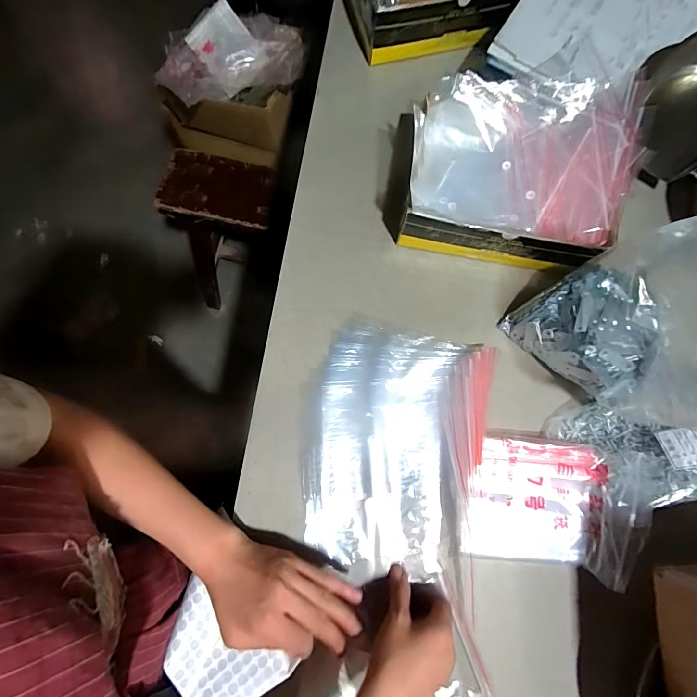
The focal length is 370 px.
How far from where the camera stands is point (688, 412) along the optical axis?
1.408 feet

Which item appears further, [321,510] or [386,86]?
[386,86]

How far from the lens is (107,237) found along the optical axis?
1378mm

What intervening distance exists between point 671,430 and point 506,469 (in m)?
0.18

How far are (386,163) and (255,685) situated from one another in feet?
2.13

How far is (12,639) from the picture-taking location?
17.8cm

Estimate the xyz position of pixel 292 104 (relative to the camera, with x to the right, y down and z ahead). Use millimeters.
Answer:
(-127, -545, 866)

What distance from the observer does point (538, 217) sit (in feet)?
1.54

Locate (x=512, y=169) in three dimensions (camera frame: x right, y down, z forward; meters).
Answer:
(0.207, -0.226, 0.493)

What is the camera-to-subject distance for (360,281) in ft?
1.67

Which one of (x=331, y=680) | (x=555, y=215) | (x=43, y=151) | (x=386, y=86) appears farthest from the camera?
(x=43, y=151)

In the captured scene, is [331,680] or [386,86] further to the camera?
[386,86]

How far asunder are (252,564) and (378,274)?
37.5cm

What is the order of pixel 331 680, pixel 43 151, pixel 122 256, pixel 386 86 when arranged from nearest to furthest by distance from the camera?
pixel 331 680
pixel 386 86
pixel 122 256
pixel 43 151

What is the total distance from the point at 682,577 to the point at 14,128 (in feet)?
7.40

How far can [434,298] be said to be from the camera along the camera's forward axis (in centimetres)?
50.7

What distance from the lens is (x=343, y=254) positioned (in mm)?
520

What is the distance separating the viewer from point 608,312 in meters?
0.43

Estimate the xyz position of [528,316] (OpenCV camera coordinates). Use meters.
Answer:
(0.222, -0.038, 0.468)

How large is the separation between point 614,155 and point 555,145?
6.6cm

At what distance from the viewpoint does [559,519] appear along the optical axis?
429mm

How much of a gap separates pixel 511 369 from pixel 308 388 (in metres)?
0.26

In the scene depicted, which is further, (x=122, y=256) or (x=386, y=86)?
(x=122, y=256)
